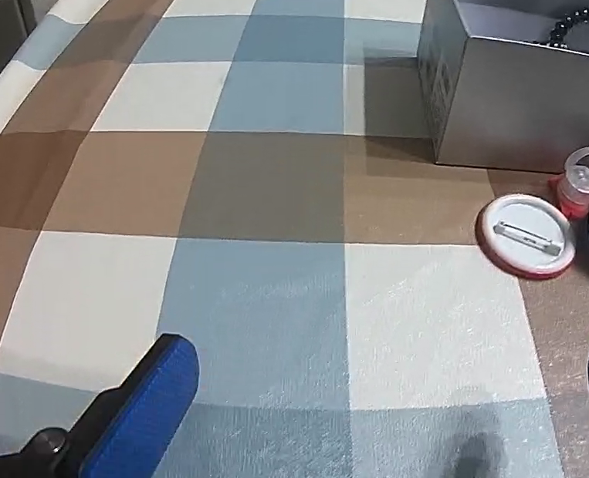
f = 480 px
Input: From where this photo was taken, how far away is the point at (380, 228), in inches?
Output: 7.1 in
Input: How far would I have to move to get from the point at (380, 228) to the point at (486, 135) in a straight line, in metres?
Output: 0.063 m
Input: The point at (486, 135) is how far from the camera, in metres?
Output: 0.187 m
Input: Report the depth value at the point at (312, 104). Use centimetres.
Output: 23.2 cm
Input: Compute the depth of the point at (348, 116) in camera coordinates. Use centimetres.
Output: 22.5 cm
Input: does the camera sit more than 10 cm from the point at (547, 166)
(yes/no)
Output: yes
